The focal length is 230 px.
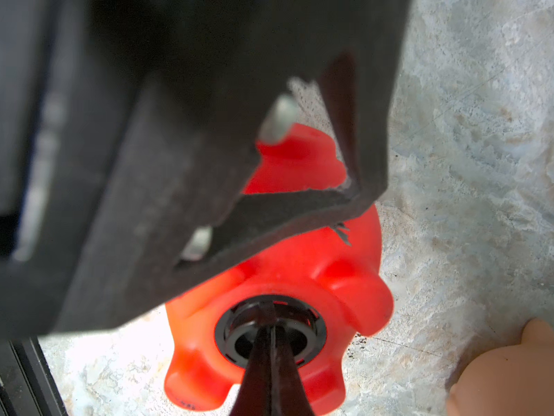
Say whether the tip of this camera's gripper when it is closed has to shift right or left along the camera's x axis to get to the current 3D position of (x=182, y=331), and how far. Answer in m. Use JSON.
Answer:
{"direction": "left", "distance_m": 0.034}

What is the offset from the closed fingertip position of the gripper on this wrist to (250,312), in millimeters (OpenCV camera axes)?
(-6, -13, -8)

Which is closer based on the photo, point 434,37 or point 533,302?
point 434,37

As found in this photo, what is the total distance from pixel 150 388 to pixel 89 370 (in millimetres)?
56

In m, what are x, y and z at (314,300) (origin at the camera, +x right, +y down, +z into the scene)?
(0.014, 0.032, 0.088)

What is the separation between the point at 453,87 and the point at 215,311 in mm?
208

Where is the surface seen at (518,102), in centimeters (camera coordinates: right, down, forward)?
(17.5, -7.2, 17.7)

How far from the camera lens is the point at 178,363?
0.310 feet

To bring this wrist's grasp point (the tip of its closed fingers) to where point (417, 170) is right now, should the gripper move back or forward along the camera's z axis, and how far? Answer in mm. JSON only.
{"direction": "forward", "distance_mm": 86}

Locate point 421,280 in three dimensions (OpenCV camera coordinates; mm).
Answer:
(118, 55, 198)

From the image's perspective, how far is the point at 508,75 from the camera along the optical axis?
0.570 feet

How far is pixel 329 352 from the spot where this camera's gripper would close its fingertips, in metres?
0.03

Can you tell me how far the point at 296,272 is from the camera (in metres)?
0.08

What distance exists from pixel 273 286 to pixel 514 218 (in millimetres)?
217

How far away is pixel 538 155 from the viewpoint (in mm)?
185

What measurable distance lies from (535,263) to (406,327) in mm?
114

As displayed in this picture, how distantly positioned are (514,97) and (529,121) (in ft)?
0.07

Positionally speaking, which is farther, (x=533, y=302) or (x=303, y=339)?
(x=533, y=302)

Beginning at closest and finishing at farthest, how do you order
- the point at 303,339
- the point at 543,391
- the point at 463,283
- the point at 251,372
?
the point at 251,372 < the point at 303,339 < the point at 543,391 < the point at 463,283

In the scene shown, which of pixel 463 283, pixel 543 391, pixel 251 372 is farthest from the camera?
pixel 463 283

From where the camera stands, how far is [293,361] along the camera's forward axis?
7.4 centimetres

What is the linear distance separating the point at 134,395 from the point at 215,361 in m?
0.18

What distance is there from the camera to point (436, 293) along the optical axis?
0.20 meters

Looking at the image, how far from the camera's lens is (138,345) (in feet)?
0.65

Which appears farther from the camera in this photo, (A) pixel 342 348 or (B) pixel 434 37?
(B) pixel 434 37

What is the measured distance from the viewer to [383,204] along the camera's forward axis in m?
0.18

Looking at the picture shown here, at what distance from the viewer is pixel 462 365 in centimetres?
21.4
